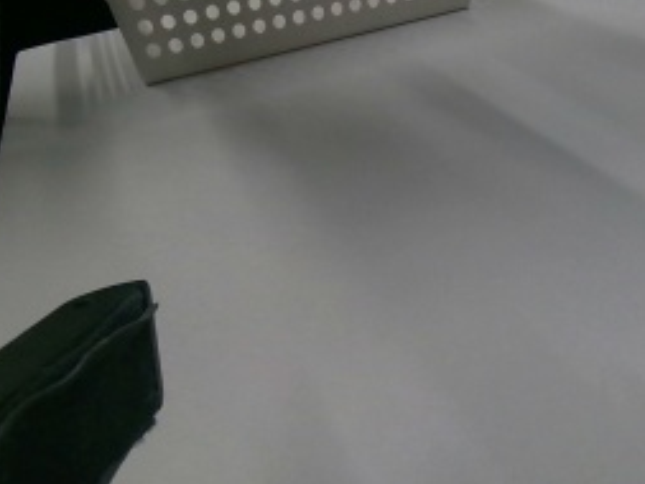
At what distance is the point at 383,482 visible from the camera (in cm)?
14.6

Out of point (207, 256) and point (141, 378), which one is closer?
point (141, 378)

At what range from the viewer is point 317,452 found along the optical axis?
6.16 inches

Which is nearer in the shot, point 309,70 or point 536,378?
point 536,378

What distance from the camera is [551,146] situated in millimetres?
267

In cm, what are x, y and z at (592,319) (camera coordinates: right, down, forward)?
(9.2, 2.6, 17.8)

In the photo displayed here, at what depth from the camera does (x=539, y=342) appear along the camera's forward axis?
6.86 inches

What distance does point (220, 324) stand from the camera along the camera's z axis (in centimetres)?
20.3

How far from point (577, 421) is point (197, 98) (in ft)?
0.983

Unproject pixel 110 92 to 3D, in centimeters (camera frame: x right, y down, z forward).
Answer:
(-14.0, -9.9, 39.0)

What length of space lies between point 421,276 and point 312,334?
48 millimetres

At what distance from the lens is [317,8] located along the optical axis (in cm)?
40.4

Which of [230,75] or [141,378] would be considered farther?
[230,75]

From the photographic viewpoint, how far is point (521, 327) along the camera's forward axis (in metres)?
0.181

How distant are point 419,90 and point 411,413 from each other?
0.229 meters

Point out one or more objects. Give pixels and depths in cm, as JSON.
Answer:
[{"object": "basket", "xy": [289, 8], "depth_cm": 39.8}]

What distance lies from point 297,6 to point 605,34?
217 mm

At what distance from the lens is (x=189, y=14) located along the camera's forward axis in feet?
1.244
